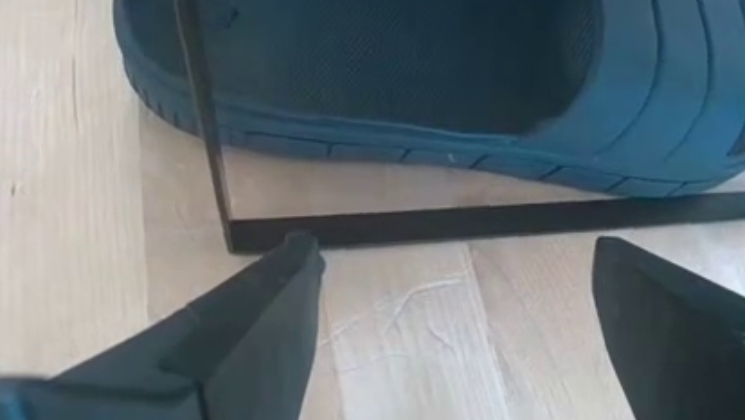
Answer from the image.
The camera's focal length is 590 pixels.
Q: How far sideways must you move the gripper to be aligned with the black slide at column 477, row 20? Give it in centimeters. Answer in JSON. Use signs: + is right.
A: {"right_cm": 1.6}
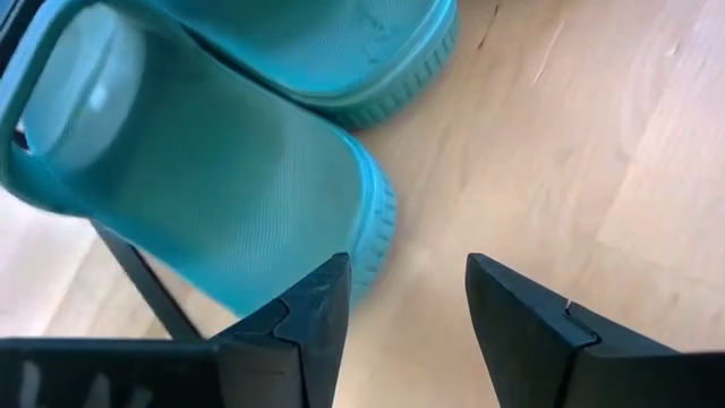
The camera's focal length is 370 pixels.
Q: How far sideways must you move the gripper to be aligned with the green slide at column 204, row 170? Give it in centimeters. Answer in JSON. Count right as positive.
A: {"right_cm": -8.4}
